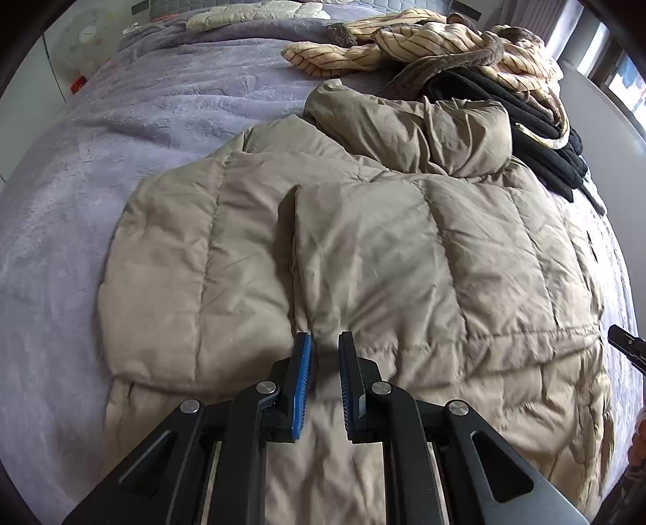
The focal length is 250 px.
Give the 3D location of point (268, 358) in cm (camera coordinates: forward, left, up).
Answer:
(12.7, 3.1, -4.6)

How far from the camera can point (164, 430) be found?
47 mm

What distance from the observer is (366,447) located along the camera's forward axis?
113 millimetres

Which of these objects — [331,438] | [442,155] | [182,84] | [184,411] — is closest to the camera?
[184,411]

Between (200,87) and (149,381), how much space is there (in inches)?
17.95

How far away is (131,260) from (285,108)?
0.266 meters

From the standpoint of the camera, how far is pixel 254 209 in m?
0.152

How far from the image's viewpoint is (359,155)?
0.639 ft

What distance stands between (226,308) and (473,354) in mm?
151

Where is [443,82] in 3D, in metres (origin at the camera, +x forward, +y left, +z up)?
(0.245, -0.168, 0.273)

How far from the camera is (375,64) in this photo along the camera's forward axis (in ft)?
1.065

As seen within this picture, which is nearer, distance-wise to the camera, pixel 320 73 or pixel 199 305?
pixel 199 305

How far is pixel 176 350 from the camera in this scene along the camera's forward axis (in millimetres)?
119

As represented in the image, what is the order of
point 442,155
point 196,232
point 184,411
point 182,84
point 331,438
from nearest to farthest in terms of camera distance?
point 184,411 < point 331,438 < point 196,232 < point 442,155 < point 182,84

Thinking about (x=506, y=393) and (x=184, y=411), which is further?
(x=506, y=393)

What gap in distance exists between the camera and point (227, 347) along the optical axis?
0.126 m

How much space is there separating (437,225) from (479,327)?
73 mm

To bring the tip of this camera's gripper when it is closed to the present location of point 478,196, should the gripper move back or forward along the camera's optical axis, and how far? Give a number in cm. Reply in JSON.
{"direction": "forward", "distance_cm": 4.0}

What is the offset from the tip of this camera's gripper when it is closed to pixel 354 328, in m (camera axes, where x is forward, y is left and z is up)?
(0.003, -0.016, 0.005)

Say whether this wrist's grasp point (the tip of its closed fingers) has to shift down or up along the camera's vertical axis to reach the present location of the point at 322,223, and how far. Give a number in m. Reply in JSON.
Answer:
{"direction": "up", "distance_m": 0.066}

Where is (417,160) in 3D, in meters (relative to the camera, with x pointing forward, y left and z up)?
(0.199, -0.084, 0.103)

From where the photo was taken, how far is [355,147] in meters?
0.199

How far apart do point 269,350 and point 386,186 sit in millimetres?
130

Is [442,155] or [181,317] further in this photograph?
[442,155]

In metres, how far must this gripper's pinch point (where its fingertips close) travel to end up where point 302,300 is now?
0.025

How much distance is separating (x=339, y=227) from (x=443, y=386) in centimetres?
11.9

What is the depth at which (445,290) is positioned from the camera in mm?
139
